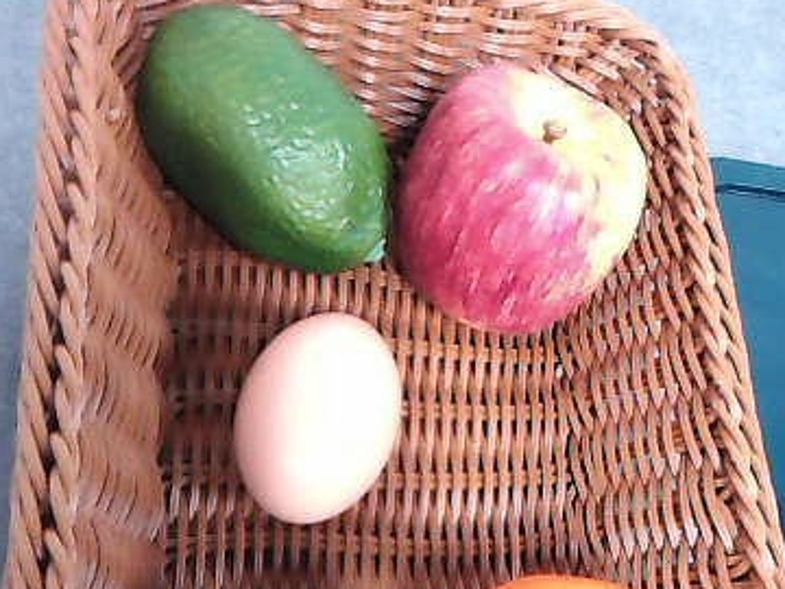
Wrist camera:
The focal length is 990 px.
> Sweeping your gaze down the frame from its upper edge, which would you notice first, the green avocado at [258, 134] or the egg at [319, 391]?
the green avocado
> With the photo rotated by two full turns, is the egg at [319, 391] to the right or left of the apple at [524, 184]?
left
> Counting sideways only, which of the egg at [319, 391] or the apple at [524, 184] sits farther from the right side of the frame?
the egg
